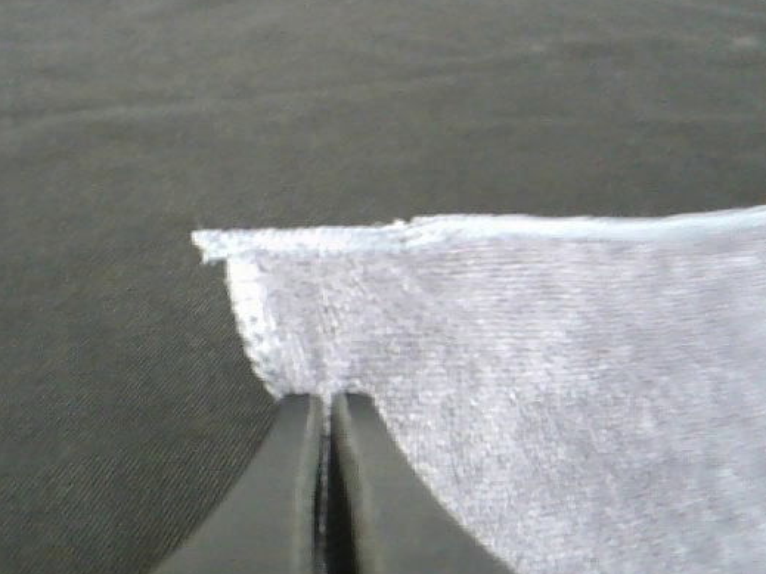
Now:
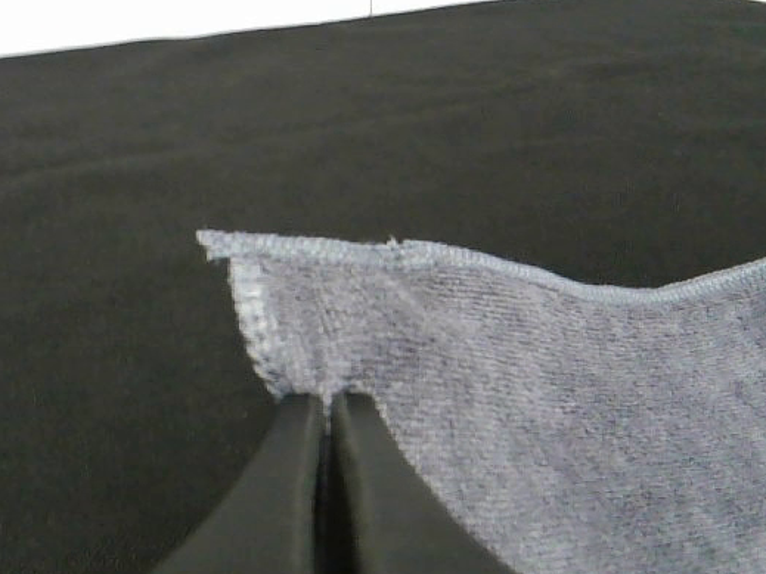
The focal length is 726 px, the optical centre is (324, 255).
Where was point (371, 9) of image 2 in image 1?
out of view
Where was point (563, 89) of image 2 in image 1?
[545, 67]
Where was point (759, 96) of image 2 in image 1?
[721, 90]
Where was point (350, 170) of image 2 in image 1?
[342, 137]
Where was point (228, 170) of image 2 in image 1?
[231, 127]
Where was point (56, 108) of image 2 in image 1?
[71, 48]
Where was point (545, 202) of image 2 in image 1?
[512, 183]
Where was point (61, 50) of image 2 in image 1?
out of view
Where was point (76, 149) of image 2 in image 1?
[91, 94]
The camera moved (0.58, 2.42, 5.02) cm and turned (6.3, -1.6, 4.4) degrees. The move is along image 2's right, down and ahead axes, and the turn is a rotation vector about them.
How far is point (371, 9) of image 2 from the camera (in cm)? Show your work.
Same point in image 1: out of view, so can't triangulate
Depth by eye ≈ 76.0 cm
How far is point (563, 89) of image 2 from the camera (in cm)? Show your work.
Same point in image 1: (545, 67)
Lens distortion: small
Without the rotation = (545, 67) rotated by (-6.3, 1.6, -4.4) degrees = (550, 132)
Parallax in y = 132 - 89 = 43 px
Pixels from centre = 132 - 255 = -123 px
Depth = (focal length × move down - pixels from centre × move ahead) / parallax = (726 × 2.42 - (-123) × 5.02) / 43 = (1756.92 - (-617.46)) / 43 = 2374.38 / 43 = 55.2 cm
